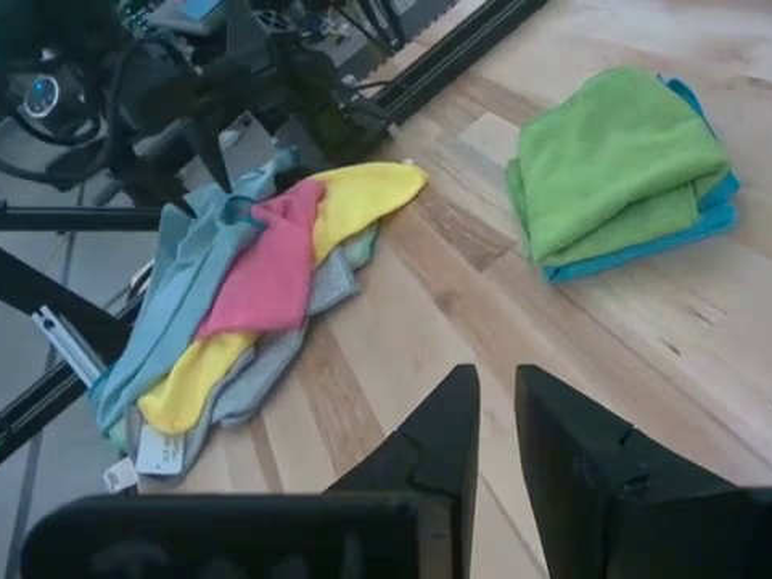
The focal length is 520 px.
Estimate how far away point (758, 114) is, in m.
0.384
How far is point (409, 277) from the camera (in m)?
0.464
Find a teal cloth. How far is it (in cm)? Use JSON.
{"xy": [203, 242], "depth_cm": 54.1}
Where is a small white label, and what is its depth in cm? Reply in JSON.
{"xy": [160, 452], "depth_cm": 44.8}
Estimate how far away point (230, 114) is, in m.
0.475
